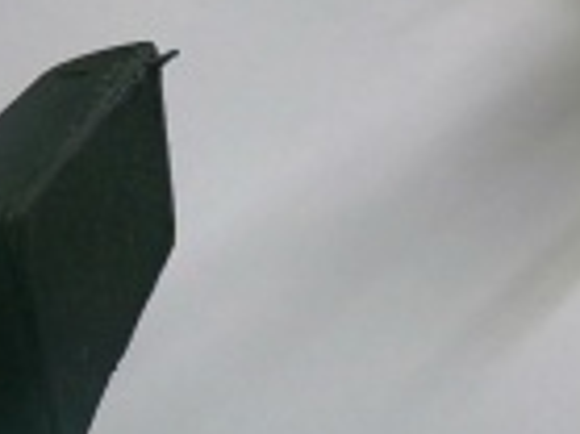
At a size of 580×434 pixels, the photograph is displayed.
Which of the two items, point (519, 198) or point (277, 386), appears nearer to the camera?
point (277, 386)

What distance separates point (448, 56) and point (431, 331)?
0.508ft

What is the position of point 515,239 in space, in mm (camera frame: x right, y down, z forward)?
(86, 9, 337)

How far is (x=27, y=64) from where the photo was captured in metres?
0.404

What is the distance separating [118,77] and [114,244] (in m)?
0.018

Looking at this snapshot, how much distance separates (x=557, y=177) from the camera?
35.8cm

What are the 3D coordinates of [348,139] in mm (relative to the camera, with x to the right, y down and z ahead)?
(25, -32, 373)

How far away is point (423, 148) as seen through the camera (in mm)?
369

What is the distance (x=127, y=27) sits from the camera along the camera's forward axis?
42.2cm

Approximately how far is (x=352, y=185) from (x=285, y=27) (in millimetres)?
106

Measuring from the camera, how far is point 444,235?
338 mm

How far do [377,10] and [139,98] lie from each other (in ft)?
1.147

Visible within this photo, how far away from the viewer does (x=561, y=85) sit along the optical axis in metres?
0.398

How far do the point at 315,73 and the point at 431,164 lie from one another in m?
0.074

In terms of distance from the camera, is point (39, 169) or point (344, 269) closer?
point (39, 169)

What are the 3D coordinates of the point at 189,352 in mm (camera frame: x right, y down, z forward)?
(-31, 43, 304)

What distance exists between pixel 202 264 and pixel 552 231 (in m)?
0.131

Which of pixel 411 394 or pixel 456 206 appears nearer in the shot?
pixel 411 394

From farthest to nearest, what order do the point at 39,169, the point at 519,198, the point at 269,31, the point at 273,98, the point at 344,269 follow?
1. the point at 269,31
2. the point at 273,98
3. the point at 519,198
4. the point at 344,269
5. the point at 39,169

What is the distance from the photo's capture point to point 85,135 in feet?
0.290

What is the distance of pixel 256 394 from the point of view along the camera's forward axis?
293 millimetres

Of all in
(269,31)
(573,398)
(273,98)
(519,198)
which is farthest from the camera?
(269,31)

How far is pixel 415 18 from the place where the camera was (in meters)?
0.431
